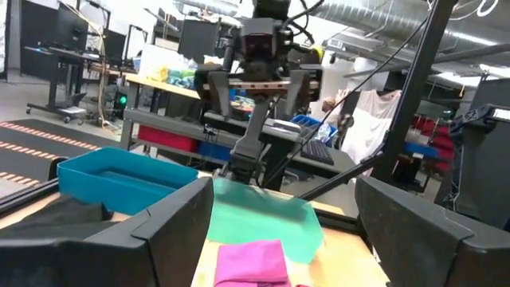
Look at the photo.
**Question:** alignment move for the purple cloth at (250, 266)? [inches]
**Answer:** left: 0.8 in / down: 10.5 in

**Question:** What's the approach distance from the fingertips to the purple cloth? [inches]
**Answer:** approx. 8.8 in

